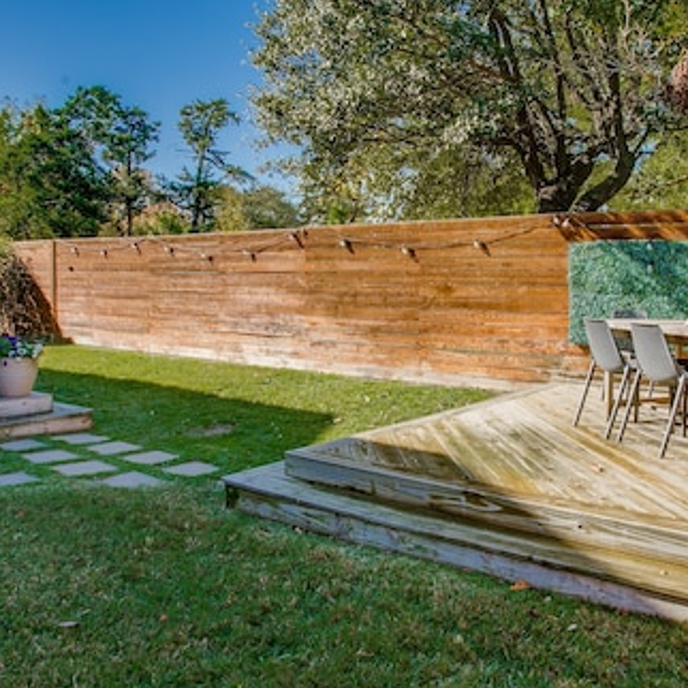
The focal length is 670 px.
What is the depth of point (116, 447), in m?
5.152
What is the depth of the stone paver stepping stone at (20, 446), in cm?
523.6
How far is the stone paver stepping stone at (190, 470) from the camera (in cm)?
455.1
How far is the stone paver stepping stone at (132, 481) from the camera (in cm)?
427.3
